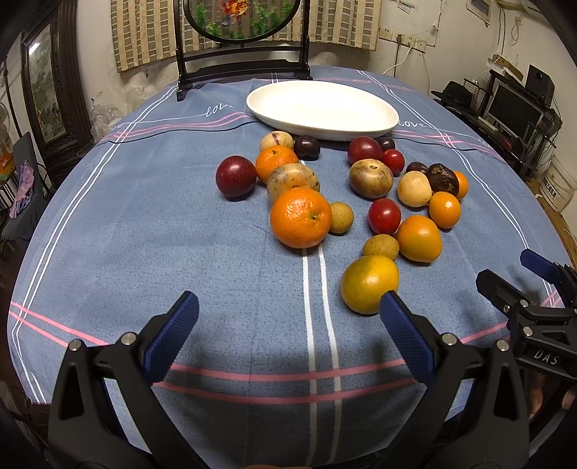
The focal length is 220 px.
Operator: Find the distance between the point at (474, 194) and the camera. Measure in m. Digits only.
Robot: 0.229
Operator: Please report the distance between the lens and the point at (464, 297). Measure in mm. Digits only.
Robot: 138
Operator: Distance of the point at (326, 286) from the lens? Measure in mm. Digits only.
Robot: 155
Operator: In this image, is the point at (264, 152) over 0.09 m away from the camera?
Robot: Yes
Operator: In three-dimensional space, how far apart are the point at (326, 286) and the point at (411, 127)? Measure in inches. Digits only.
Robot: 14.3
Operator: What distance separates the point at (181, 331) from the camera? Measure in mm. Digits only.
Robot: 85
